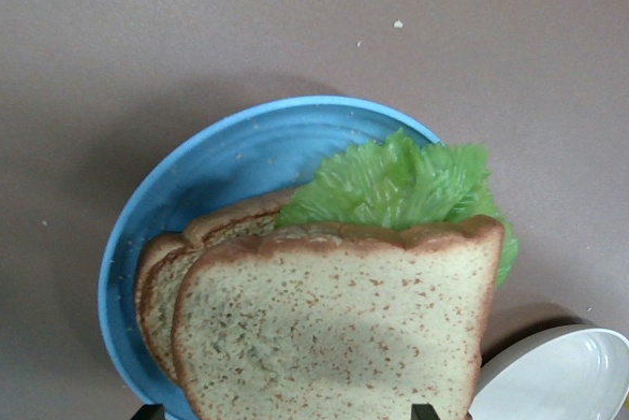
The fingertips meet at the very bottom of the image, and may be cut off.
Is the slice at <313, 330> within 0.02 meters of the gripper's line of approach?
No
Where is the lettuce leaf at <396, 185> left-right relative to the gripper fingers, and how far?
Right: 4.2 centimeters
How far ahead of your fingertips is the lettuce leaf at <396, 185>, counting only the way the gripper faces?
About 0.7 centimeters
